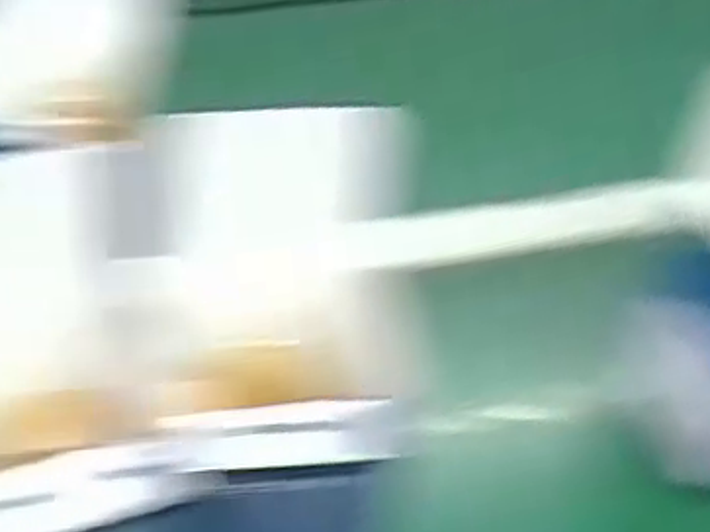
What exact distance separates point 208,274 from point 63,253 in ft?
0.18

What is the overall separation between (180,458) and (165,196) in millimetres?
97

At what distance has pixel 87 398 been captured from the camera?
0.41 metres

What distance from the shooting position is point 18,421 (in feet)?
1.32

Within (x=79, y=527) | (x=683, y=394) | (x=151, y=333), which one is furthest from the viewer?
(x=683, y=394)

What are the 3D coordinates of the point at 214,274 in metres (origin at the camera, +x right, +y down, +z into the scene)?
(-0.054, 0.003, 0.430)

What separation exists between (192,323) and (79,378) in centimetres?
4.8

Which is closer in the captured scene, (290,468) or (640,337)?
(290,468)

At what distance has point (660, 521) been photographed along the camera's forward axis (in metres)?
0.60

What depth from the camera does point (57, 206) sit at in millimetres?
403

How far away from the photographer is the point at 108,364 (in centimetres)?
41.7

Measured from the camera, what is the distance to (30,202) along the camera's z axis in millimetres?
399

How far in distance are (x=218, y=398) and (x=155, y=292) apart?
4.8 cm

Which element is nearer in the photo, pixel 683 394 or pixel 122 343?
pixel 122 343

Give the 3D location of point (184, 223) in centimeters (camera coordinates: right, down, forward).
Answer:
(-6.4, -1.6, 42.4)

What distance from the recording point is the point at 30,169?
39.7 centimetres

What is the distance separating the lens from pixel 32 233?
401mm

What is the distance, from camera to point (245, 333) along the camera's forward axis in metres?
0.43

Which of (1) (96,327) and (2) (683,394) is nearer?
(1) (96,327)

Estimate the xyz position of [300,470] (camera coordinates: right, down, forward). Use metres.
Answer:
(-0.020, 0.076, 0.417)

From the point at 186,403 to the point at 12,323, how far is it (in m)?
0.07

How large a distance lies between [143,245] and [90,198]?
0.03 m

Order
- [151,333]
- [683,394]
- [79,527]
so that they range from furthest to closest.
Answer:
[683,394] → [151,333] → [79,527]
